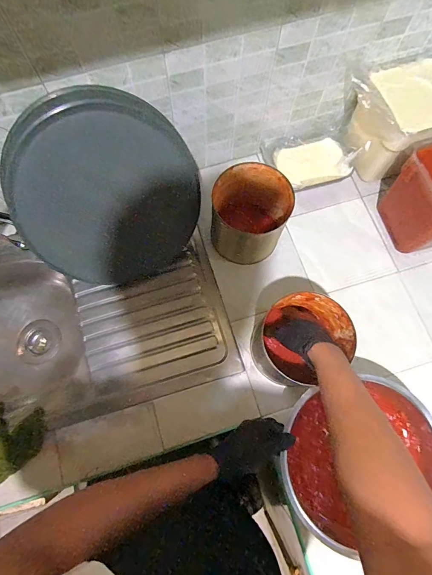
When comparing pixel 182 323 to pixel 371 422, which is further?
pixel 182 323

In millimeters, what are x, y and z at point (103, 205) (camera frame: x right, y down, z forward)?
(-227, -164, 643)

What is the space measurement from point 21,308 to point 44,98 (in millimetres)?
511

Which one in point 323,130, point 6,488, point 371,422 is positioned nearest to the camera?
point 371,422

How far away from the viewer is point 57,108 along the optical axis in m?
0.518

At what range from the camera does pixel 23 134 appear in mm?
520

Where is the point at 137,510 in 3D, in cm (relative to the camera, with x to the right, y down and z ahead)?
(-10.6, 30.0, 42.3)

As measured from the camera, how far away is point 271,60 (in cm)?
58.0

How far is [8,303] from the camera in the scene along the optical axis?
0.788 meters

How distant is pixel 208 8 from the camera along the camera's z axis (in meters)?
0.483

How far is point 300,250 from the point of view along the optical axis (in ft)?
2.551

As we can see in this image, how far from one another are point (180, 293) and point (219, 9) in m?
0.491

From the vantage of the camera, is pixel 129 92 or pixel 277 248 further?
pixel 277 248

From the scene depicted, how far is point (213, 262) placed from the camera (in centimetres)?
73.5

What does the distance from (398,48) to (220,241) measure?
1.693 feet

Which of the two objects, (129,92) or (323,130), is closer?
(129,92)

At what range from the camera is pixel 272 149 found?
0.807 metres

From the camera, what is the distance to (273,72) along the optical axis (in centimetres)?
60.3

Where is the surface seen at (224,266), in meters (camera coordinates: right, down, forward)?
(0.018, -0.048, 0.735)

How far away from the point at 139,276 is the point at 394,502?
576 millimetres

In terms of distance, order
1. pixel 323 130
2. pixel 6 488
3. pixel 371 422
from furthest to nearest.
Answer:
pixel 323 130
pixel 6 488
pixel 371 422

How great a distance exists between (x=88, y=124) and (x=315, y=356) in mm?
537

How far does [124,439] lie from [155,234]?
432 mm
